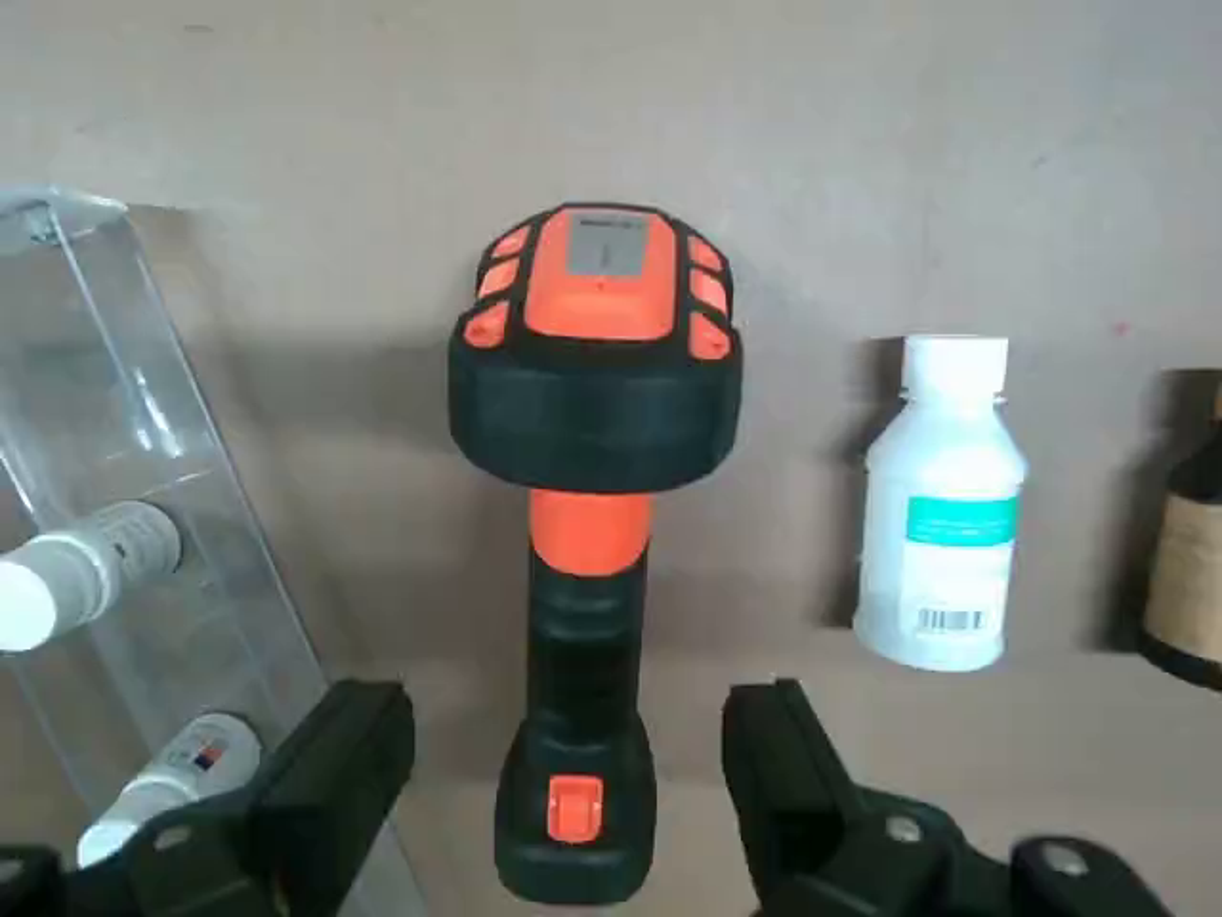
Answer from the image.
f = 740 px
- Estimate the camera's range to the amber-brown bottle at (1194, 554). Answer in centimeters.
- Along the camera's viewing axis, the amber-brown bottle at (1194, 554) is 22.9 cm out.
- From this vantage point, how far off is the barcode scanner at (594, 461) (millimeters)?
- The barcode scanner at (594, 461) lies at roughly 157 mm from the camera.
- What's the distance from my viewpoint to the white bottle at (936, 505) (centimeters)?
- Seen from the camera, the white bottle at (936, 505) lies at a depth of 21.3 cm.
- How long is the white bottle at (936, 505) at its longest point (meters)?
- The maximum extent of the white bottle at (936, 505) is roughly 0.099 m.
